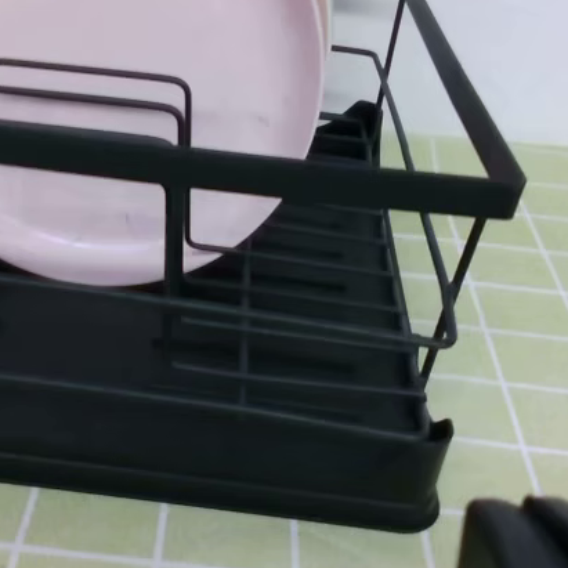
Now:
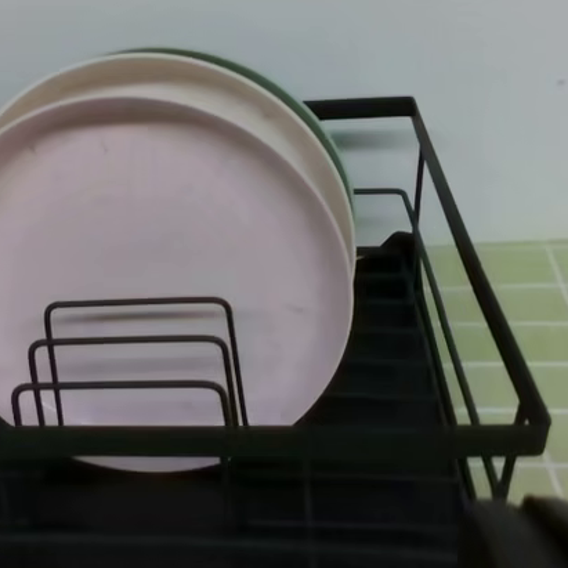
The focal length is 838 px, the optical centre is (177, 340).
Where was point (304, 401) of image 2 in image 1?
[251, 221]
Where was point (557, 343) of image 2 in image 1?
[505, 227]
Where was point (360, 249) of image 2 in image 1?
[324, 110]
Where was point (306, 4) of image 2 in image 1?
out of view
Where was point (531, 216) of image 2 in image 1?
[494, 111]
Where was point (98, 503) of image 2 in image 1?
[19, 302]
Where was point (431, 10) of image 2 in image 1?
out of view
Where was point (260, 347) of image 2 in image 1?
hidden
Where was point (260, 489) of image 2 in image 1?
[192, 311]
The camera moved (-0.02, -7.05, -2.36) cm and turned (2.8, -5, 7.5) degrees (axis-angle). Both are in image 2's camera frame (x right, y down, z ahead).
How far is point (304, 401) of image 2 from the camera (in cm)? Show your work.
In image 1: (251, 221)
Lens distortion: small
Corrected for the turn = (251, 221) rotated by (-2.8, 5, -7.5) degrees = (311, 248)
Disparity in y = 248 - 401 = -153 px
Pixels from centre = 248 - 340 = -92 px
Depth = (focal length · move down - pixels from centre · move ahead) / disparity = (838 · (-7.05) - (-92) · (-2.36)) / (-153) = (-5907.9 - 217.12) / (-153) = -6125.02 / (-153) = 40.0 cm
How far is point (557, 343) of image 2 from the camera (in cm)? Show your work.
In image 1: (505, 227)
Lens distortion: small
Corrected for the turn = (505, 227) rotated by (-2.8, 5, -7.5) degrees = (574, 217)
Disparity in y = 217 - 343 = -126 px
Pixels from centre = 217 - 340 = -123 px
Depth = (focal length · move down - pixels from centre · move ahead) / disparity = (838 · (-7.05) - (-123) · (-2.36)) / (-126) = (-5907.9 - 290.28) / (-126) = -6198.18 / (-126) = 49.2 cm
